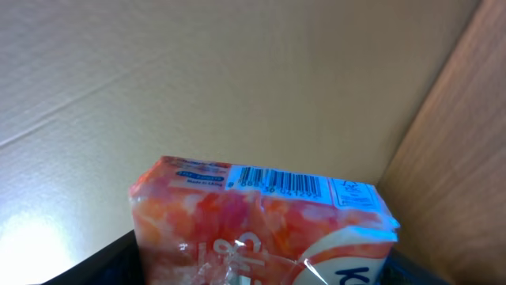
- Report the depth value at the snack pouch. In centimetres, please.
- The snack pouch sits about 6.4cm away.
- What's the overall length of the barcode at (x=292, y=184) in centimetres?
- It comes to about 1.5cm.
